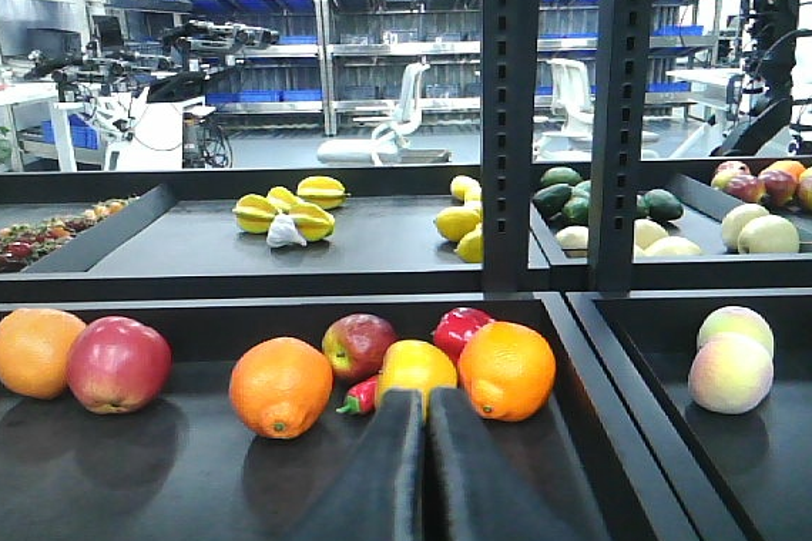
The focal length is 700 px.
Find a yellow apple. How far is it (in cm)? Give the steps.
Position in the image: (415, 366)
Endpoints: (381, 371), (456, 378)
Apparent size = sqrt((456 - 381)^2 + (378 - 371)^2) = 75 px
Actual size ≈ 7.1 cm
Depth = focal length * actual size / apparent size = 700 * 7.1 / 75 = 66.3 cm
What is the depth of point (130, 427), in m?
0.692
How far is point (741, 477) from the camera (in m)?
0.593
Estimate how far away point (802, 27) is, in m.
2.218
